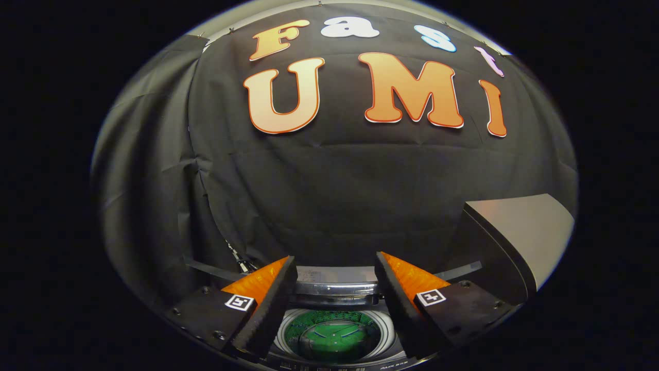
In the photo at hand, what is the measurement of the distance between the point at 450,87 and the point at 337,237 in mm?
817

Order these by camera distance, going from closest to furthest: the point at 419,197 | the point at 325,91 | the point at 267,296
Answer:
the point at 267,296, the point at 325,91, the point at 419,197

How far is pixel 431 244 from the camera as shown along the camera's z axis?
0.615 meters

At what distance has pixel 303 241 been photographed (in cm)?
70.1

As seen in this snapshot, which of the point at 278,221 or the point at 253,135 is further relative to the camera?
the point at 278,221

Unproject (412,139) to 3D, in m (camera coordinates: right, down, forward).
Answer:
(0.254, -0.198, 0.486)

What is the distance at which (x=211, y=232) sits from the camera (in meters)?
0.561

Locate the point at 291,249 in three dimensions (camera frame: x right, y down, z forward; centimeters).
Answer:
(-20.3, 30.8, 73.3)

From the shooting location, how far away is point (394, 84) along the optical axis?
41.6 centimetres

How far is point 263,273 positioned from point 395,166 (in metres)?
0.521

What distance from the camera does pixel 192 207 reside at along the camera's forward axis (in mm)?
490

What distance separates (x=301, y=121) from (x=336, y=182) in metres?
0.265

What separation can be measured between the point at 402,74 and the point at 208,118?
0.781m

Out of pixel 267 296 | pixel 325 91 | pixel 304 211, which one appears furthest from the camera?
pixel 304 211

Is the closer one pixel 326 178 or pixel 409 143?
pixel 409 143

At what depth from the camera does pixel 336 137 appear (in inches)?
20.38

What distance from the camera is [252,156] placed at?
592mm

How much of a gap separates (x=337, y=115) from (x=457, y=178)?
50.1 cm

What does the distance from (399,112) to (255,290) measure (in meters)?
0.583

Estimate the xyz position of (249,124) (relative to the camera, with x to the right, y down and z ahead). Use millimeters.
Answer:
(-327, -297, 543)

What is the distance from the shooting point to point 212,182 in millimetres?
575

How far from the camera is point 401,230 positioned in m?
0.611

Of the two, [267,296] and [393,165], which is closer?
[267,296]
